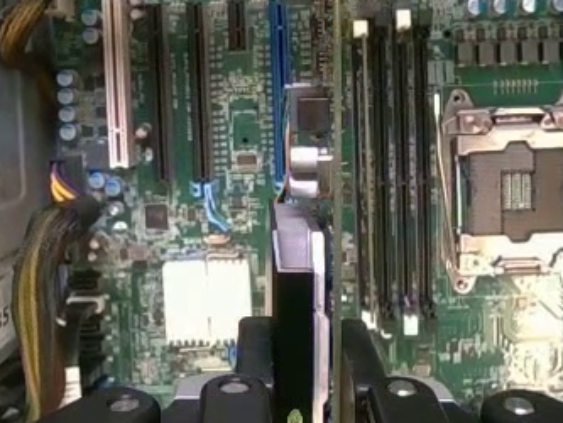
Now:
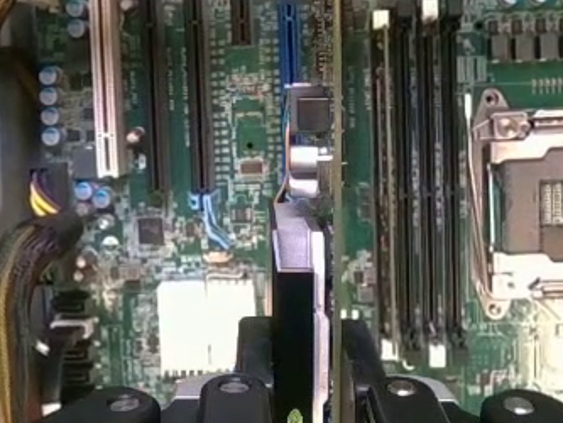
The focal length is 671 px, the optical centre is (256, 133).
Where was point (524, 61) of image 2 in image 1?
[487, 65]
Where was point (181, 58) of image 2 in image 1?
[184, 62]
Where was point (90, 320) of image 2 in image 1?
[102, 297]
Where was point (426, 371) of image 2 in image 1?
[401, 340]
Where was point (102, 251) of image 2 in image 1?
[112, 234]
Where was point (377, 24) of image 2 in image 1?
[357, 33]
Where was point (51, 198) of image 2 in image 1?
[69, 186]
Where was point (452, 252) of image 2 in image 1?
[424, 234]
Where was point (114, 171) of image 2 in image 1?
[124, 163]
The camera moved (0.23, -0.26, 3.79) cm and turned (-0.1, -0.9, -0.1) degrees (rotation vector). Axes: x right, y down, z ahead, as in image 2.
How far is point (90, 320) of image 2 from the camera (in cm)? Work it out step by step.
In image 1: (102, 297)
Lens distortion: small
Without the rotation = (102, 297) rotated by (0.1, 0.9, 0.1) degrees = (113, 295)
Disparity in y = 295 - 320 = -25 px
Pixels from centre = 295 - 133 = 162 px
Depth = (focal length * move down - pixels from centre * move ahead) / disparity = (671 * (-0.26) - 162 * 3.79) / (-25) = (-174.46 - 613.98) / (-25) = -788.44 / (-25) = 31.5 cm
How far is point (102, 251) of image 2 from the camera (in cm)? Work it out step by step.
In image 1: (112, 234)
Lens distortion: small
Without the rotation = (112, 234) rotated by (0.1, 0.9, 0.1) degrees = (123, 232)
Disparity in x = 123 - 102 = 21 px
Pixels from centre = 123 - 256 = -133 px
Depth = (focal length * move right - pixels from centre * move ahead) / disparity = (671 * 0.23 - (-133) * 3.79) / 21 = (154.33 - (-504.07)) / 21 = 658.4 / 21 = 31.4 cm
